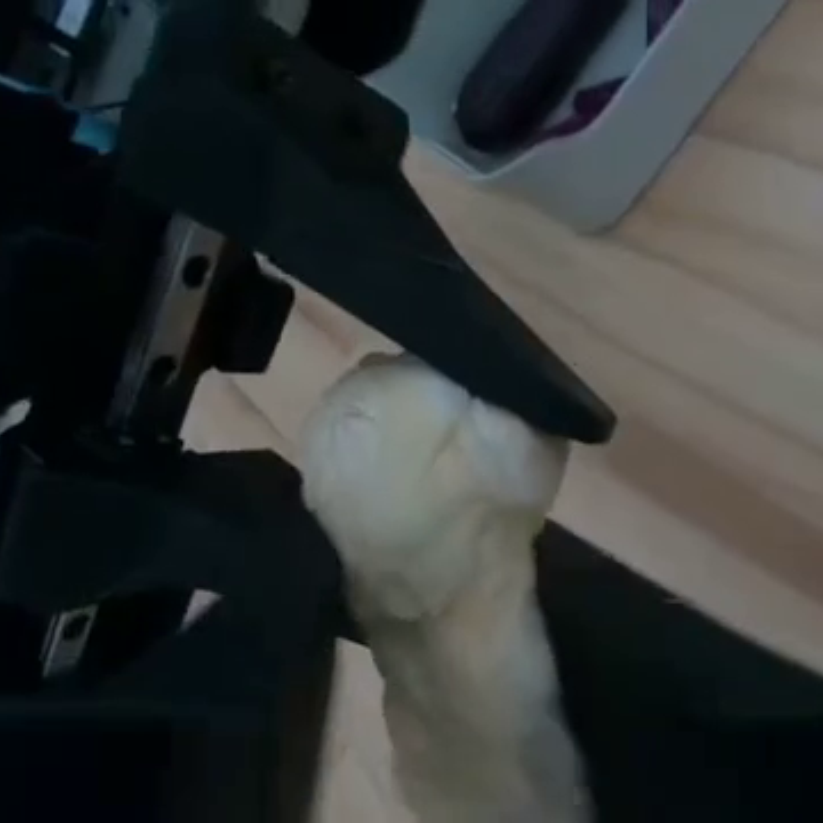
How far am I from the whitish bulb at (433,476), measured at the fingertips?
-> 14 mm.
